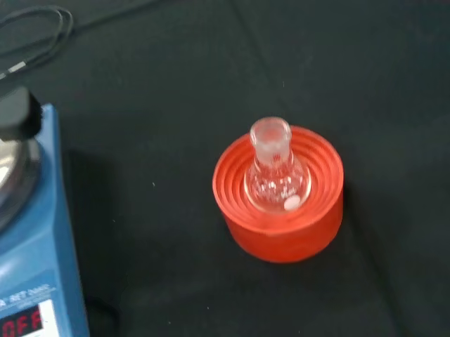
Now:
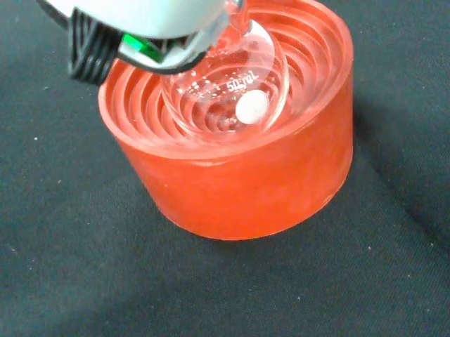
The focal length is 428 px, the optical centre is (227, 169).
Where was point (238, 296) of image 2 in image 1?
[279, 292]
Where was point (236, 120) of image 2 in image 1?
[283, 208]
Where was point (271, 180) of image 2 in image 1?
[299, 240]
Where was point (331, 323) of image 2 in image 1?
[324, 308]
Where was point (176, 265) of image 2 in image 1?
[246, 273]
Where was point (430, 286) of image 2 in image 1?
[372, 294]
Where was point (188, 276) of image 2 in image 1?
[253, 280]
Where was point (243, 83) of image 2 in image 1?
[288, 192]
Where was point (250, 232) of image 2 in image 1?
[286, 260]
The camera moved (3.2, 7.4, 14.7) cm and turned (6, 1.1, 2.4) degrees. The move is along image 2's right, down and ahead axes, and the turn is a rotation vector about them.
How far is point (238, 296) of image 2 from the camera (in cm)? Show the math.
Match in image 1: (279, 292)
Lens distortion: small
Without the rotation = (279, 292) rotated by (-6, -1.1, -2.4) degrees = (279, 340)
Parallax in y = 340 − 296 = 44 px
Pixels from centre = 340 − 169 = 171 px
Depth = (focal length × move down − pixels from centre × move ahead) ÷ parallax = (428 × 7.4 − 171 × 14.7) ÷ 44 = (3167.2 − 2513.7) ÷ 44 = 653.5 ÷ 44 = 14.9 cm
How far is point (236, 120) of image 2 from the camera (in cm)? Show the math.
Match in image 1: (283, 208)
Lens distortion: small
Without the rotation = (283, 208) rotated by (-6, -1.1, -2.4) degrees = (278, 251)
Parallax in y = 251 − 120 = 131 px
Pixels from centre = 251 − 169 = 82 px
Depth = (focal length × move down − pixels from centre × move ahead) ÷ parallax = (428 × 7.4 − 82 × 14.7) ÷ 131 = (3167.2 − 1205.4) ÷ 131 = 1961.8 ÷ 131 = 15.0 cm
